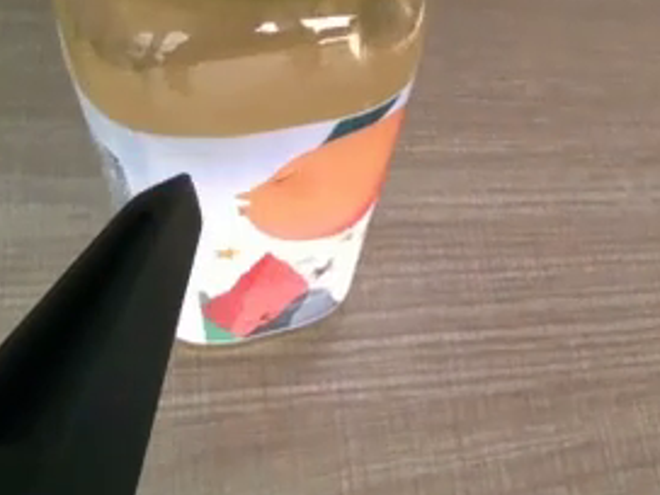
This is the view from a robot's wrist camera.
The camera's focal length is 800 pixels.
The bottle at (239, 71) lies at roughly 0.122 metres from the camera.
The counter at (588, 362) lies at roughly 0.253 metres from the camera.
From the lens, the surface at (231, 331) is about 0.222 metres away.
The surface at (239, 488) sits 0.227 metres from the camera.
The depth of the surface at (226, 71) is 0.122 metres.
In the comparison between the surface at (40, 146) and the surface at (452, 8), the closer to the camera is the surface at (40, 146).
